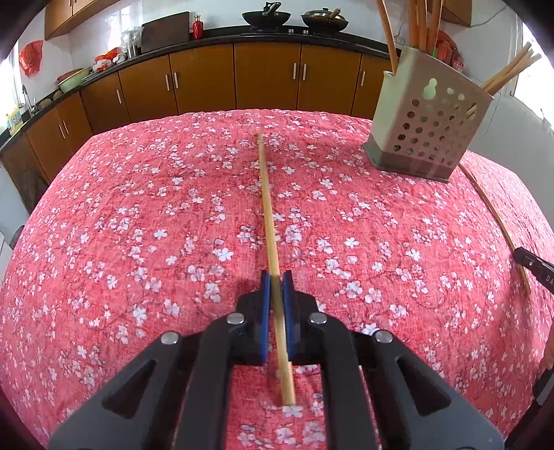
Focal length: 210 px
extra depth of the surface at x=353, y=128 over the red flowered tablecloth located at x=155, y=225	0.121 m
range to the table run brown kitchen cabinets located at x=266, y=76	1.005 m
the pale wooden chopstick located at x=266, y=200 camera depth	0.164 m
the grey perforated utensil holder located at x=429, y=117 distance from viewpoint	0.153 m
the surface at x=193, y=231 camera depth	0.150 m
